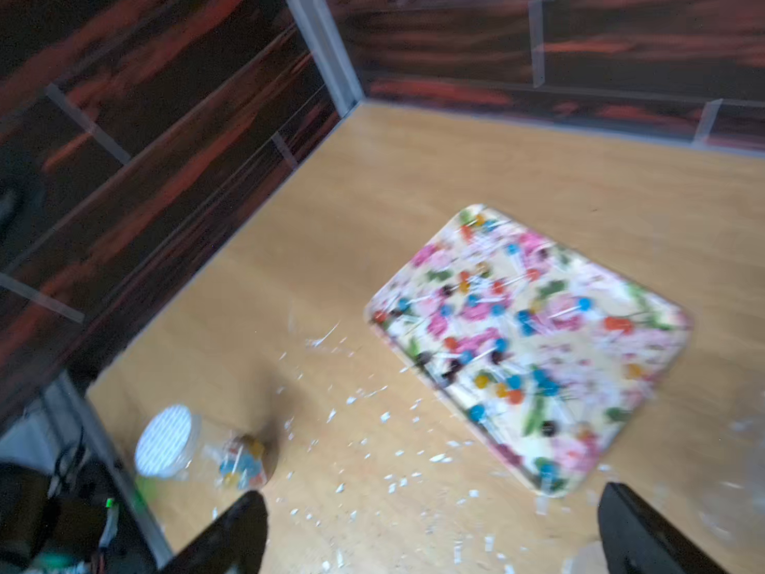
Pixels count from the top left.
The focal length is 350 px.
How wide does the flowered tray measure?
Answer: Around 305 mm, I'd say.
